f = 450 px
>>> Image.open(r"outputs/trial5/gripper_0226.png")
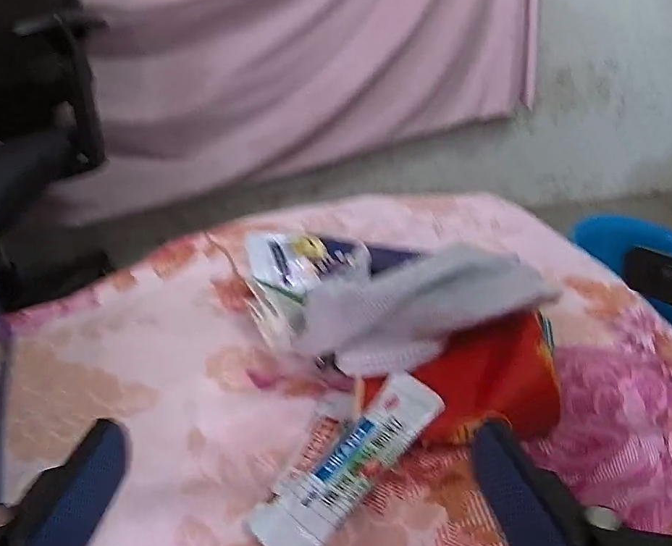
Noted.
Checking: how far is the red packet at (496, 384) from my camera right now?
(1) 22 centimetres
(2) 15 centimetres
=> (2) 15 centimetres
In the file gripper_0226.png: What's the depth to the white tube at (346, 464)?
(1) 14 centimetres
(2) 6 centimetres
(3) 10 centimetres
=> (1) 14 centimetres
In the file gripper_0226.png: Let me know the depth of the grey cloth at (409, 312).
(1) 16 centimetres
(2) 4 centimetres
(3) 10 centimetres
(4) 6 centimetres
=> (1) 16 centimetres
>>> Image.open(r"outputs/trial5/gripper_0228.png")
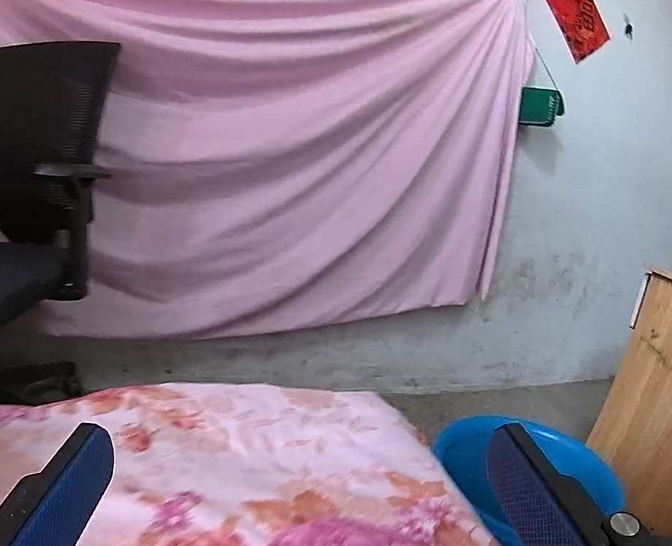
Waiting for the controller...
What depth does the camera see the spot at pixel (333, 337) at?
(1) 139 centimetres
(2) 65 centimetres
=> (1) 139 centimetres
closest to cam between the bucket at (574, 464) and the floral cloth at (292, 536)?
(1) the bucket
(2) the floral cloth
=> (2) the floral cloth
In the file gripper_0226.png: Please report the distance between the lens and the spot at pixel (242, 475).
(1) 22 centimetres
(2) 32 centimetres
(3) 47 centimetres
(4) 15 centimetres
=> (4) 15 centimetres
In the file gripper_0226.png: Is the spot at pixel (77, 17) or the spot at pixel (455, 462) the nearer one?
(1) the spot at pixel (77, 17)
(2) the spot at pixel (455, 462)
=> (2) the spot at pixel (455, 462)
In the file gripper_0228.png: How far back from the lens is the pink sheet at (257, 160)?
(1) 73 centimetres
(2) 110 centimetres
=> (2) 110 centimetres
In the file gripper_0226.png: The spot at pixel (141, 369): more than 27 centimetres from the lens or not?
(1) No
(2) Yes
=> (1) No
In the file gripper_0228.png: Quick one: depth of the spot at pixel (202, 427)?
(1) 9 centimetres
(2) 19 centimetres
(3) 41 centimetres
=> (3) 41 centimetres
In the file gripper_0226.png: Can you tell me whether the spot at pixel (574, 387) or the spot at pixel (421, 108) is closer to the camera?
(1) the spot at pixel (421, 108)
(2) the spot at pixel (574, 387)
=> (2) the spot at pixel (574, 387)
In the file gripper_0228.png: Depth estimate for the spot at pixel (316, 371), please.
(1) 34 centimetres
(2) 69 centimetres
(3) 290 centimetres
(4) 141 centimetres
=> (4) 141 centimetres
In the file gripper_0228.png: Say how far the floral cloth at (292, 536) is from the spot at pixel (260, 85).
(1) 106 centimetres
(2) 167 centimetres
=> (1) 106 centimetres
